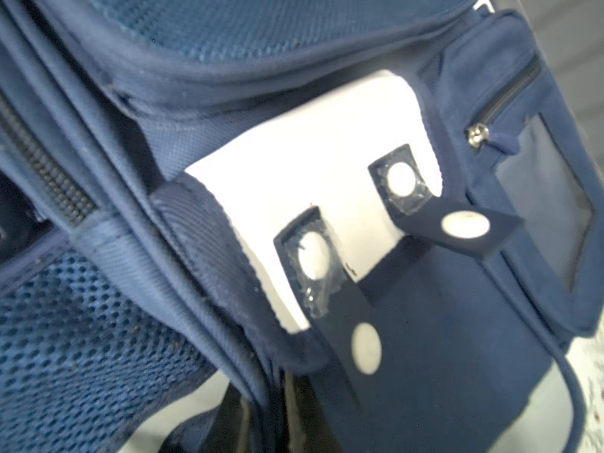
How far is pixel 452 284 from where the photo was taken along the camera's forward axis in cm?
13.6

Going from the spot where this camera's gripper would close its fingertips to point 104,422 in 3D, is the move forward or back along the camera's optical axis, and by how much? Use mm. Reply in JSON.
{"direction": "back", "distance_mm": 25}

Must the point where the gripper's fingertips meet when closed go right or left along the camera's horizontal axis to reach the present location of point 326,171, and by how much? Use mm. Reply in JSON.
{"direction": "right", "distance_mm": 21}

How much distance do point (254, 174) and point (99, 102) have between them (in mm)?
41

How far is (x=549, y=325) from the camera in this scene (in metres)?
0.17

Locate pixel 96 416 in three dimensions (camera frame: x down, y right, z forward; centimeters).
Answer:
(5.3, -6.1, 6.9)

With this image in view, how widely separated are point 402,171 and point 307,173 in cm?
4.9

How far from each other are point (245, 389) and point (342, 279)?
43 mm

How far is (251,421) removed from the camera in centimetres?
6.3

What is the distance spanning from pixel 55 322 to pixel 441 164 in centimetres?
15.4

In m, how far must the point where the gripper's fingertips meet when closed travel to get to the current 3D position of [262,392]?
0.03

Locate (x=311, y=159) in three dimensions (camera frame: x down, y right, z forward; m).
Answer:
(-0.021, 0.003, 0.086)

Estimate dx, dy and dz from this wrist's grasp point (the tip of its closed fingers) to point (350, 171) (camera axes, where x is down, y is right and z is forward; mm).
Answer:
(-68, 30, 3)

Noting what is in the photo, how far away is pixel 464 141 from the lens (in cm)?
14.8

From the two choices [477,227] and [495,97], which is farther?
[495,97]

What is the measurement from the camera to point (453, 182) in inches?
5.09

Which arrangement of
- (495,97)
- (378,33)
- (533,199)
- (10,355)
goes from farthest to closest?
1. (533,199)
2. (495,97)
3. (378,33)
4. (10,355)

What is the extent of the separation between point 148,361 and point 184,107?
73 millimetres

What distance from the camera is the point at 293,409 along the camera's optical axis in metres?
0.07

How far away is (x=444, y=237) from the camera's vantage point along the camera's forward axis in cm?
10.2

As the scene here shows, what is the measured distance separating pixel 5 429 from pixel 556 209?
0.971 ft

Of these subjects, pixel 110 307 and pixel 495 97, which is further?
pixel 495 97

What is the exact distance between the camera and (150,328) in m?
0.08

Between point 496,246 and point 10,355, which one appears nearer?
point 10,355

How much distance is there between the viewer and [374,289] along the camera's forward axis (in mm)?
109

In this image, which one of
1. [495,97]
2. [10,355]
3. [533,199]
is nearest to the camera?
[10,355]

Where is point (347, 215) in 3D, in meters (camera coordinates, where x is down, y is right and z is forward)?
(-0.004, 0.016, 0.097)
